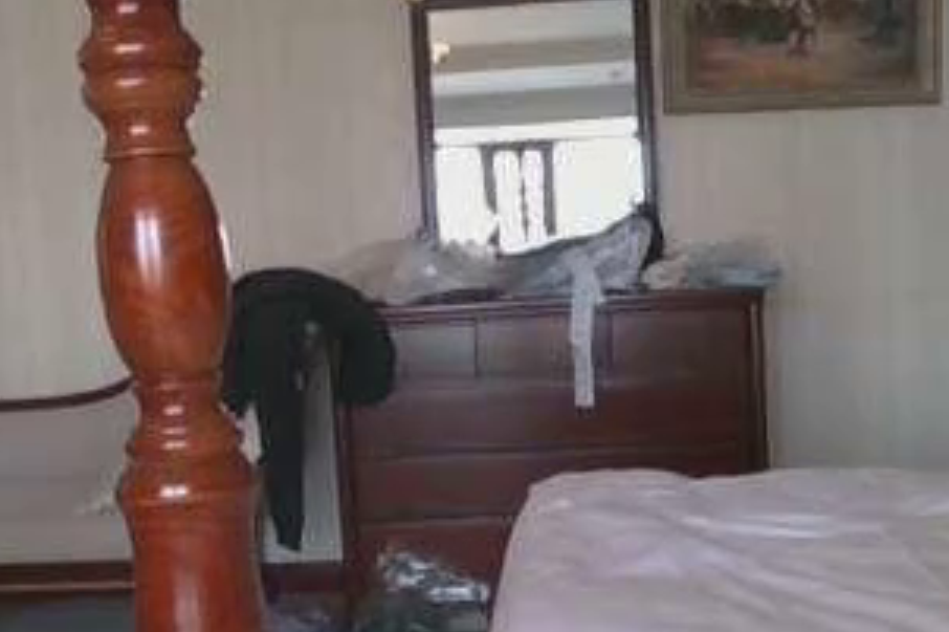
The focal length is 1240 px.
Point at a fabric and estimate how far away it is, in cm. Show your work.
Position in the image: (281, 309)
Endpoints: (286, 544), (322, 273)
Size in the image = √((322 − 286)² + (544 − 273)²) = 273 px
True size ≈ 70.6 cm
Distance from the camera = focal length × true size / size in the image = 1240 × 70.6 / 273 = 320.7 cm
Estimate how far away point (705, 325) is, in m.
3.280
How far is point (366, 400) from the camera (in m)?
3.308
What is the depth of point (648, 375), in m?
3.303
